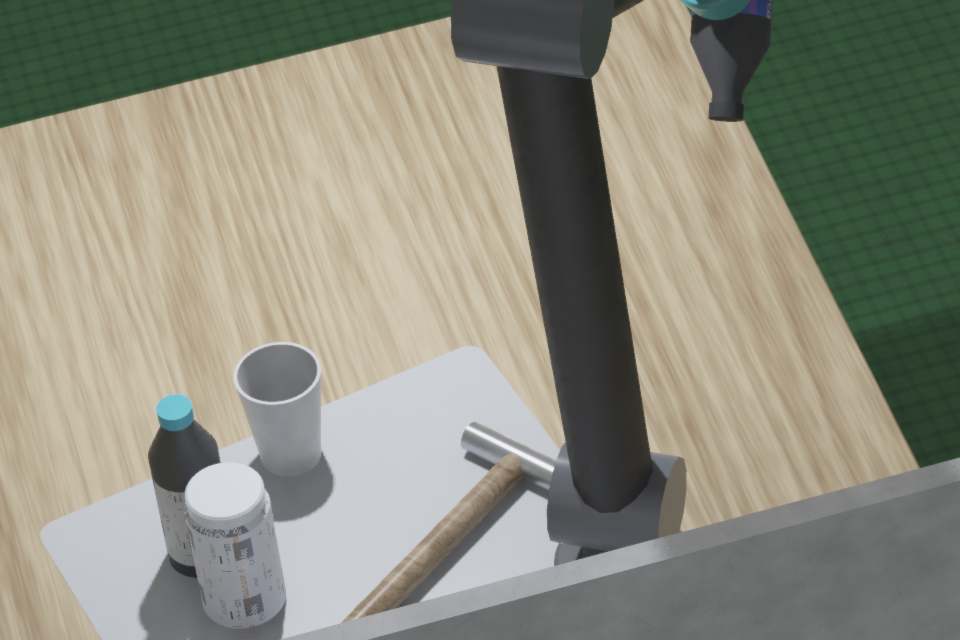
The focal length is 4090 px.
The actual distance between the bottle at pixel (731,55) and the jar at pixel (234,545) is close to 0.59 metres.
The actual distance between the cup at pixel (282,405) and the surface at (165,569) is close to 0.17 metres.
The actual distance between the surface at (584,143) and the hammer at pixel (462,515) is close to 0.59 metres.
The actual distance between the surface at (667,527) and the surface at (217,458) is close to 0.38 metres.
